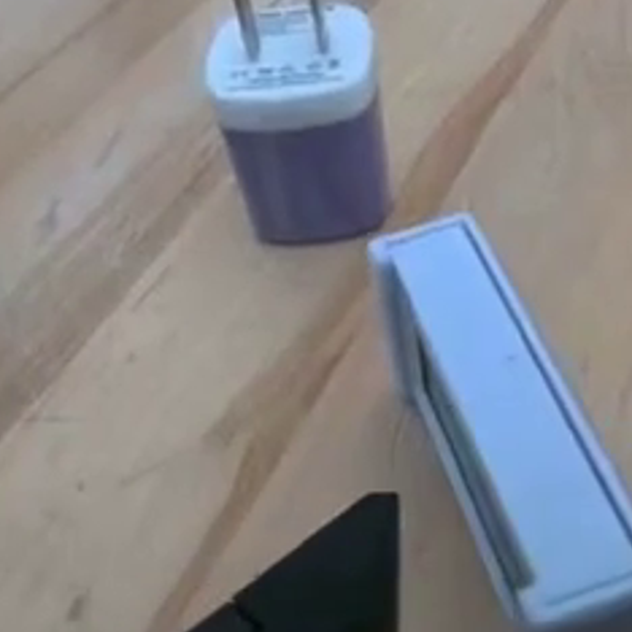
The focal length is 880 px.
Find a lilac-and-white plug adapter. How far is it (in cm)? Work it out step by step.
Pixel: (290, 63)
Endpoints: (284, 9), (308, 240)
Apparent span = sqrt((308 - 284)^2 + (240 - 9)^2) = 232 px
Actual span ≈ 4.3 cm
Distance from the camera = focal length * actual span / apparent span = 880 * 4.3 / 232 = 16.3 cm
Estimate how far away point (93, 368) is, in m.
0.16
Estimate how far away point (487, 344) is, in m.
0.11
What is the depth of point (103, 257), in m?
0.18
